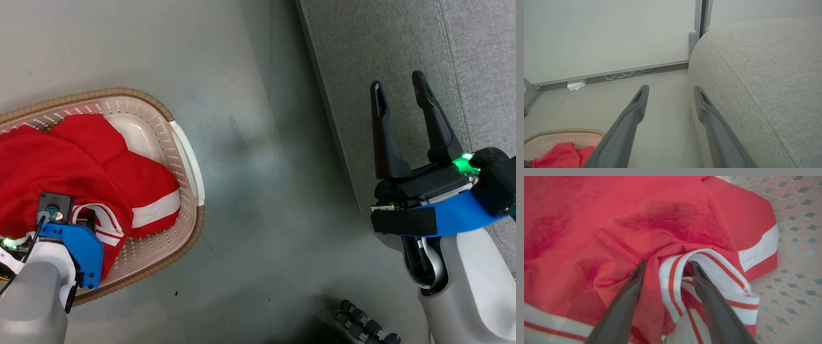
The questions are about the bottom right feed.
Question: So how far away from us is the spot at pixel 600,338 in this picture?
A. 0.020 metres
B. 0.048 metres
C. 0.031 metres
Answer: B

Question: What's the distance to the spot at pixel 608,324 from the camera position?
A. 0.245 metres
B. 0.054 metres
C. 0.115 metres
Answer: B

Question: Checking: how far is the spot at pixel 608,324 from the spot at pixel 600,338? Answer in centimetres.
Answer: 0.7 centimetres

